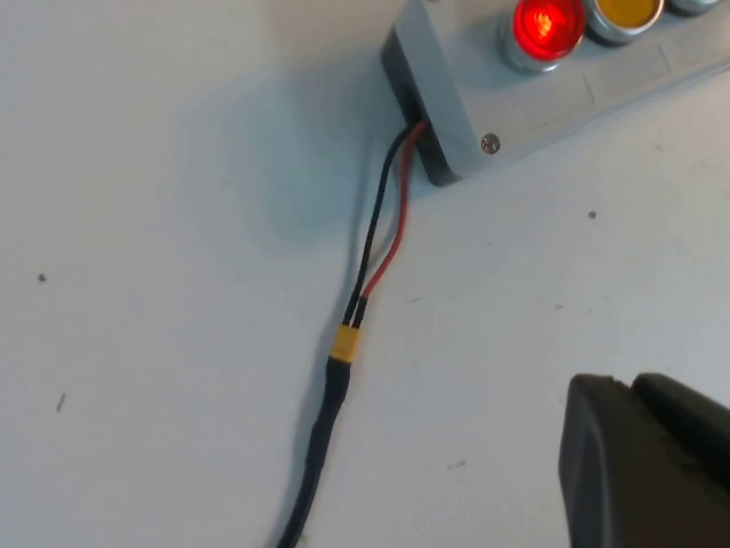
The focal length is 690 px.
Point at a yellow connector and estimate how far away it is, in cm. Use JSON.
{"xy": [345, 343], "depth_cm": 31.1}
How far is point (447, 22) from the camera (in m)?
0.260
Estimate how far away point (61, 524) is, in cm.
29.6
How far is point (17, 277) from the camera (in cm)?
30.0
